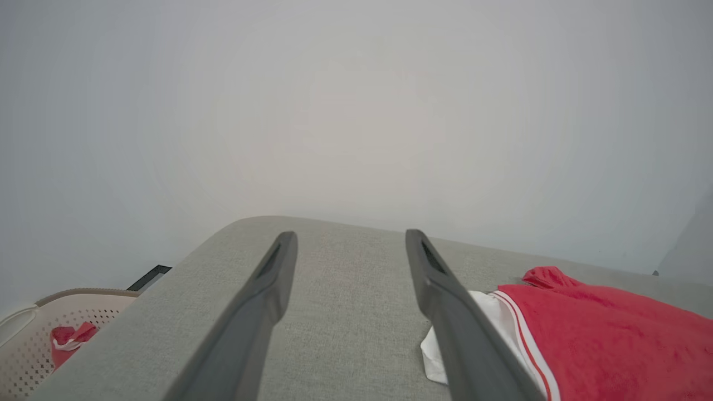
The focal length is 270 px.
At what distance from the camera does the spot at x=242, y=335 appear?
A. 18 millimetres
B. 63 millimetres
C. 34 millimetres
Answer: B
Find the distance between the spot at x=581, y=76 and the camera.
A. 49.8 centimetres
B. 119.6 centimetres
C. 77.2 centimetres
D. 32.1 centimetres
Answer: A
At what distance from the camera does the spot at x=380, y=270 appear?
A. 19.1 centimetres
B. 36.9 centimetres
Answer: B
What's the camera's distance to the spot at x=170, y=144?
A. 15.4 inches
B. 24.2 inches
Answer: B
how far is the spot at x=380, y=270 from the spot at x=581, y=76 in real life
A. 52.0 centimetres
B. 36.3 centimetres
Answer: A
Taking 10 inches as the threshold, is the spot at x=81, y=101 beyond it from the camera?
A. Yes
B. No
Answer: A
